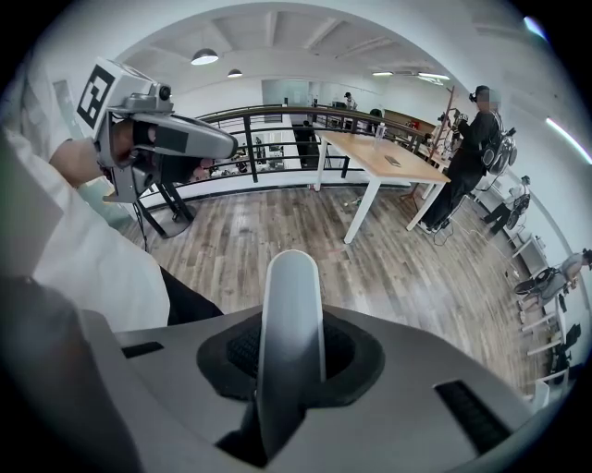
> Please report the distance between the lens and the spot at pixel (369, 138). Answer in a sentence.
The estimated depth of the spot at pixel (369, 138) from the camera is 1.30m.
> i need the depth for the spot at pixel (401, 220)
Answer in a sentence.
The distance between the lens and the spot at pixel (401, 220) is 1.54m.
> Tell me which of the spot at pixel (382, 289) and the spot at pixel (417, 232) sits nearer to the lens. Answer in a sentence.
For the spot at pixel (382, 289) versus the spot at pixel (417, 232), closer to the camera is the spot at pixel (382, 289).
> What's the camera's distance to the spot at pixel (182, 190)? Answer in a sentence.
The spot at pixel (182, 190) lies at roughly 1.70m from the camera.
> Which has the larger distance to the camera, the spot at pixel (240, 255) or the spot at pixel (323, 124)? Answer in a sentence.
Between the spot at pixel (323, 124) and the spot at pixel (240, 255), the one that lies farther from the camera is the spot at pixel (323, 124).
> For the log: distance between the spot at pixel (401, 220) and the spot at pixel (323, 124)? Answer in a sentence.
The real-world distance between the spot at pixel (401, 220) and the spot at pixel (323, 124) is approximately 6.14m.
